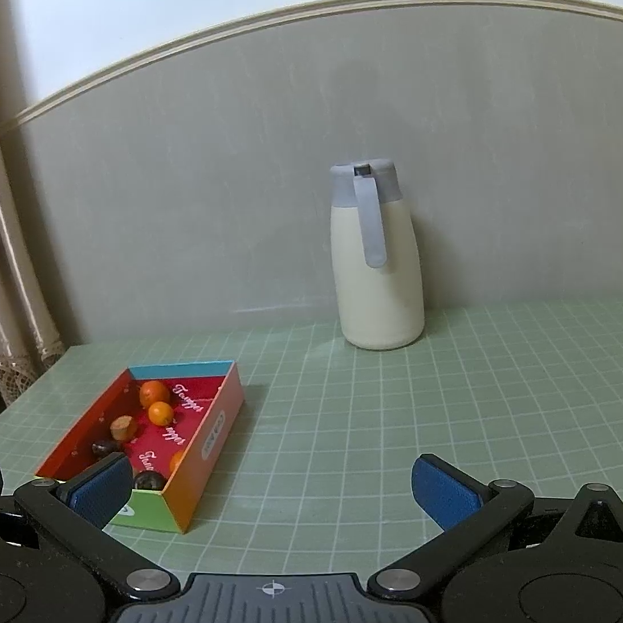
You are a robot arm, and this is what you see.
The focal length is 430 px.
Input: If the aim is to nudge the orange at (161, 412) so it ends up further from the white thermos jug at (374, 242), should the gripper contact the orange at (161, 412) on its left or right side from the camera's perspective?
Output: right
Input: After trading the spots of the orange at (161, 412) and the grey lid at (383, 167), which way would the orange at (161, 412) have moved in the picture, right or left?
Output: right
